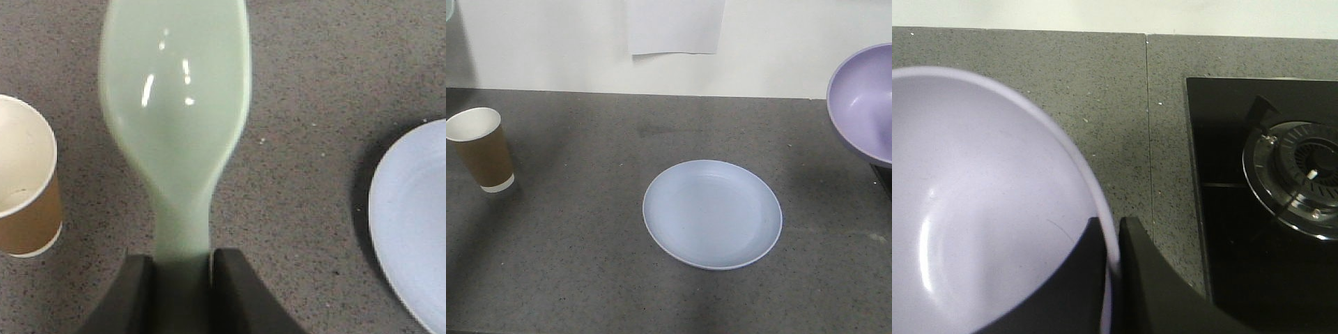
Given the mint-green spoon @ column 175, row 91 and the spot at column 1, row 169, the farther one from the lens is the spot at column 1, row 169.
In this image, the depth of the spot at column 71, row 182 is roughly 46 cm.
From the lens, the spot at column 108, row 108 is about 12 cm away.
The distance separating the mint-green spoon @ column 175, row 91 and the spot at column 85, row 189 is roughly 36 cm.
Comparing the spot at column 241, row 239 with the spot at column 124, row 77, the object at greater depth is the spot at column 241, row 239.
